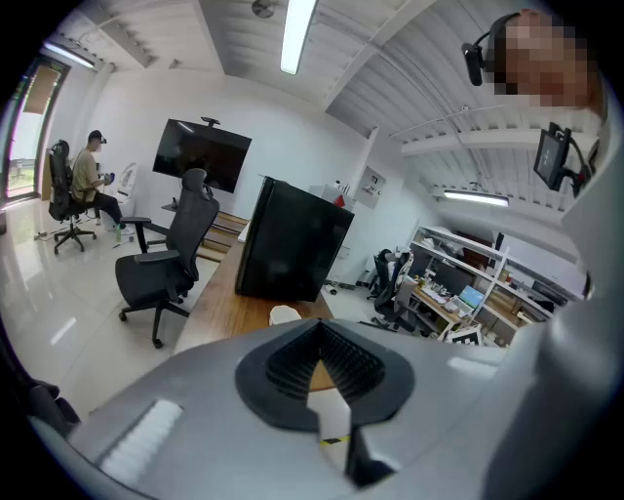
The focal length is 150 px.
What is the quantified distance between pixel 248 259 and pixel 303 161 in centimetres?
197.7

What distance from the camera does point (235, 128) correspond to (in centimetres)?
157.3

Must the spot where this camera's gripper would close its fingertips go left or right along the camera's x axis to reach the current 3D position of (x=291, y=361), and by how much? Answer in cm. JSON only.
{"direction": "left", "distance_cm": 2.2}

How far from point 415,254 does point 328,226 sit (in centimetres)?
345.9

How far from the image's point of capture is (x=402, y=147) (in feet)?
7.01

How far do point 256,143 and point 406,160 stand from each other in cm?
260.0

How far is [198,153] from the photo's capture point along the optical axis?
1.32 metres

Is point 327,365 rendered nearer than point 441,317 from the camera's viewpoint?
Yes

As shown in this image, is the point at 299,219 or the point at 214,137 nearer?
the point at 299,219

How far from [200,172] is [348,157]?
2.16 metres

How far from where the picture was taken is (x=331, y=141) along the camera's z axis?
200.4cm

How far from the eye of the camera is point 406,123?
158.6 cm

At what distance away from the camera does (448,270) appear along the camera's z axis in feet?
6.42

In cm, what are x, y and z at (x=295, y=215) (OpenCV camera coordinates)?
(-6.6, -11.7, 52.1)

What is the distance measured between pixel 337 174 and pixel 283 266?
2109mm

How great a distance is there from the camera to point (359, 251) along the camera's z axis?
8.486 feet

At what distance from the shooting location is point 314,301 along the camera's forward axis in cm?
69.6

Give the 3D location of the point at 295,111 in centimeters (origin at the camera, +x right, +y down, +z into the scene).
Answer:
(-27.4, -201.7, 171.5)

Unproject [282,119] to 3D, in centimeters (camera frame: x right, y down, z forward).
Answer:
(-46.4, -185.5, 170.8)

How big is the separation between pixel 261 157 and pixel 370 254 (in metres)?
2.46

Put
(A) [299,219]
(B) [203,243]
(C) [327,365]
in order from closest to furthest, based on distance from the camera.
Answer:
(C) [327,365]
(A) [299,219]
(B) [203,243]

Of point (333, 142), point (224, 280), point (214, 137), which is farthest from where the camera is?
point (333, 142)

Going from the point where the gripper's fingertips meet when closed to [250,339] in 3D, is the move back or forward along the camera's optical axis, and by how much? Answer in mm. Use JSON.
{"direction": "back", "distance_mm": 36}

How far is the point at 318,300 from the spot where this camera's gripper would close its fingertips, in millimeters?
704

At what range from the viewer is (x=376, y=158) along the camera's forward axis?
2104 millimetres

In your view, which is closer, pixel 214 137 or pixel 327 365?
pixel 327 365

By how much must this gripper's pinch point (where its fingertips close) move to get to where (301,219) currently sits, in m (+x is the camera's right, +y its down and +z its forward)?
(-0.054, -0.158, 0.421)
